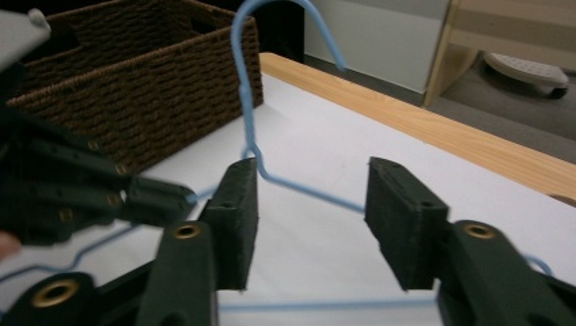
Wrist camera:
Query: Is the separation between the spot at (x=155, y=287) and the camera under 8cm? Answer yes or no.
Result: Yes.
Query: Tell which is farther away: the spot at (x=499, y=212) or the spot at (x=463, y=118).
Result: spot at (x=463, y=118)
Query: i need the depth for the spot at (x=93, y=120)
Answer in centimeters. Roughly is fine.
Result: 28
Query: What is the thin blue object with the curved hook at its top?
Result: It is a clothes hanger.
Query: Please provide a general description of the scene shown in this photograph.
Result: The photograph shows a white tabletop with a light wooden edge, viewed from between the black jaws of a gripper. A slender blue item with a hooked end is in view near a brown woven container, and another dark mechanical gripper reaches in from the left. A grey floor is visible in the background.
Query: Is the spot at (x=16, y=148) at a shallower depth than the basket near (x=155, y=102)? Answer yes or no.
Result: Yes.
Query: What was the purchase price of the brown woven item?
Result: The photograph cannot show that.
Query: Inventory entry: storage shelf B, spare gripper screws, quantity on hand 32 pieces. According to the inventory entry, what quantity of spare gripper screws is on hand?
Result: The entry lists 32 pieces on hand.
